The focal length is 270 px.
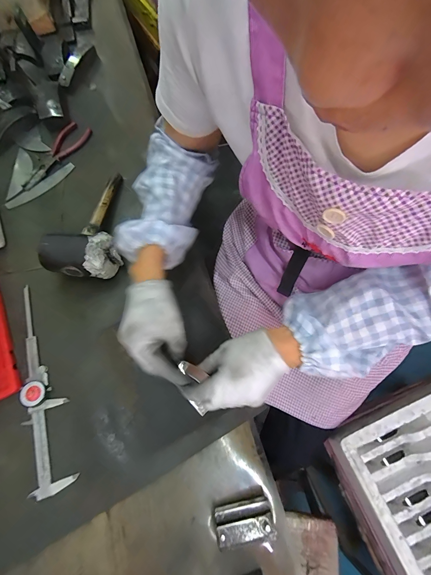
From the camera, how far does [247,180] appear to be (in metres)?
0.317

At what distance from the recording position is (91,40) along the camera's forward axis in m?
0.781

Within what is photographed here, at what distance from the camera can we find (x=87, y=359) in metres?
0.446

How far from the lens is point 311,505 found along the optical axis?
928 millimetres

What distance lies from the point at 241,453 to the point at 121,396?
198mm

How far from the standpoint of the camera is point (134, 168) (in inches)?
25.11

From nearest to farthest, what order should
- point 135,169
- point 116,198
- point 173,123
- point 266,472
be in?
point 173,123, point 266,472, point 116,198, point 135,169

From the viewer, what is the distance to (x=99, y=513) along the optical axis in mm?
378

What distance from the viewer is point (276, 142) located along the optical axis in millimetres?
255

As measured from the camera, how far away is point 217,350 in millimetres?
346

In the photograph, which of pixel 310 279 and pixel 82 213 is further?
pixel 82 213

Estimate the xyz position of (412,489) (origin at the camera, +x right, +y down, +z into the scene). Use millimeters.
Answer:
(369, 379, 515)

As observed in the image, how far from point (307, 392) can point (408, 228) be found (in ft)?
1.270

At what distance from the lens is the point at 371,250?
27.7cm

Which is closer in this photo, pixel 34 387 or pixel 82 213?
pixel 34 387

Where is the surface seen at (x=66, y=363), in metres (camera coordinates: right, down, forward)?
(-0.240, 0.122, 0.443)

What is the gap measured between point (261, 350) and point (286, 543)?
0.284m

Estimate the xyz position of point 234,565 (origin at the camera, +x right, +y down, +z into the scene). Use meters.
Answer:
(0.025, 0.360, 0.357)

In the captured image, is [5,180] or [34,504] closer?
[34,504]

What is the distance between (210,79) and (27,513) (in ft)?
1.884

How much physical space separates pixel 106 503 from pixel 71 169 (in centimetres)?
62.8

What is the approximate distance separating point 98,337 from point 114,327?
0.102 ft

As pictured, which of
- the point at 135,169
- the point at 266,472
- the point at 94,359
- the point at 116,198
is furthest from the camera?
the point at 135,169
